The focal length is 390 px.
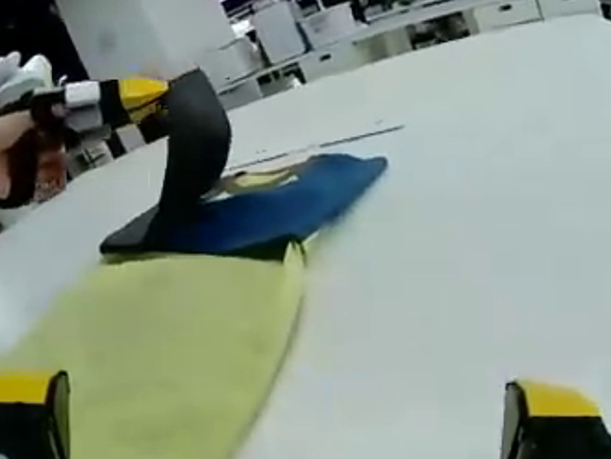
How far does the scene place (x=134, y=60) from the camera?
269.1 centimetres

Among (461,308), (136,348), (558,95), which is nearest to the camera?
(461,308)

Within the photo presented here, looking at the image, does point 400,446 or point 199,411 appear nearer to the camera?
point 400,446

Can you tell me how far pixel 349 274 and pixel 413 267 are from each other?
0.144 feet

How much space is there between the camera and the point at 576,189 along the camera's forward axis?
0.222 meters

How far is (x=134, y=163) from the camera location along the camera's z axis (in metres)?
1.145

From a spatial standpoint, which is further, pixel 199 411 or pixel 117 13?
pixel 117 13

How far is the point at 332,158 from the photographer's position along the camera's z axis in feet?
1.440

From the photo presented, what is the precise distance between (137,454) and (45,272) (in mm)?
496

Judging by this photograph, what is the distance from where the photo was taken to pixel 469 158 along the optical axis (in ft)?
1.071

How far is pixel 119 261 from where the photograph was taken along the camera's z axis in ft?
1.434

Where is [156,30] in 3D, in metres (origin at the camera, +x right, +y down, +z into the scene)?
(-1.106, -1.484, 2.491)

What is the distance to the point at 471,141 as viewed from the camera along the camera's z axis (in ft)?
1.157

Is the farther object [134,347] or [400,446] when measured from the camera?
[134,347]

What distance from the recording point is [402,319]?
0.203 metres

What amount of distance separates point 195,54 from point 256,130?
2.481 meters

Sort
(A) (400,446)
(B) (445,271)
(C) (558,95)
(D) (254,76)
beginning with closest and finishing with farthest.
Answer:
(A) (400,446), (B) (445,271), (C) (558,95), (D) (254,76)

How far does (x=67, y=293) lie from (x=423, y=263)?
41.4cm

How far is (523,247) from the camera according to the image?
20.6 centimetres

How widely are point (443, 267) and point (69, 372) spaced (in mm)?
295

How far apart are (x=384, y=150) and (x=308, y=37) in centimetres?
222.8

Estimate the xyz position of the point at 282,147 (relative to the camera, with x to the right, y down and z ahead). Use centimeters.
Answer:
(-3.5, -12.6, 58.7)

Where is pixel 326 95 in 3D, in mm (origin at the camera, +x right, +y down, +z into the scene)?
(50, -296, 828)
